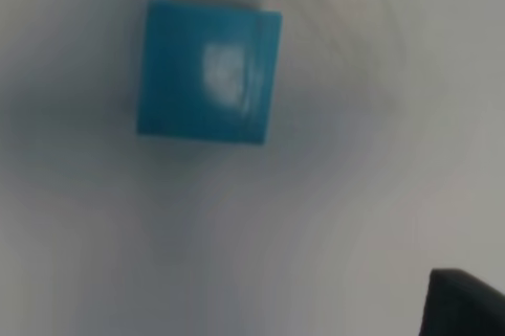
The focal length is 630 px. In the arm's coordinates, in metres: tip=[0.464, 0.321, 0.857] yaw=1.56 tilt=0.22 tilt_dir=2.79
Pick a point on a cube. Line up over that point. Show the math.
Cube: at (208, 71)
Where the gripper would land: (160, 156)
Offset right in the image ≈ 0.013 m
Offset up in the image ≈ 0.035 m
Image right, in the arm's axes = (cos(yaw), sin(yaw)) = (cos(1.56), sin(1.56)) = (0.011, 1.000)
Image up, in the arm's axes = (-sin(yaw), cos(yaw)) = (-1.000, 0.011)
Move = offset right × image right + offset up × image up = 0.013 × (0.011, 1.000) + 0.035 × (-1.000, 0.011) = (-0.035, 0.013) m
Target = tip + move = (0.464, 0.321) + (-0.035, 0.013) = (0.429, 0.334) m
Length of the move = √((-0.035)² + 0.013²) = 0.037 m
Lined up before the move (within 0.02 m)? 0.037 ≥ 0.02, so no
